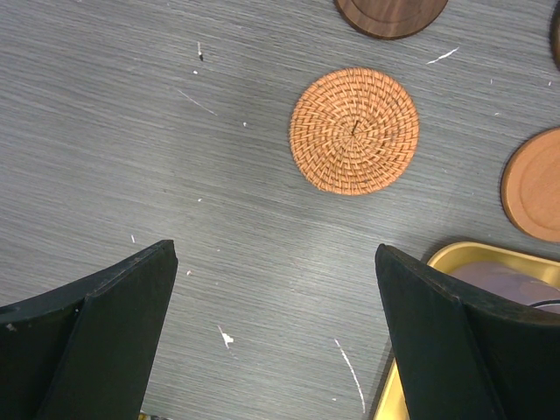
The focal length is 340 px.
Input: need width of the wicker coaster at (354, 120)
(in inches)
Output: 3.9 in.
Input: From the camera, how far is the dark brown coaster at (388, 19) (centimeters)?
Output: 24.9 cm.
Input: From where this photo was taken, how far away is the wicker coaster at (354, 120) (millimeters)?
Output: 263 mm.
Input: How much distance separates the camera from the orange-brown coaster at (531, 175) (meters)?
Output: 0.262 m.
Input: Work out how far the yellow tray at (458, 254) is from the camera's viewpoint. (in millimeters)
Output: 272 mm.
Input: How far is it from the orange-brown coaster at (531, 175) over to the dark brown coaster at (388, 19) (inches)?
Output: 6.4 in.
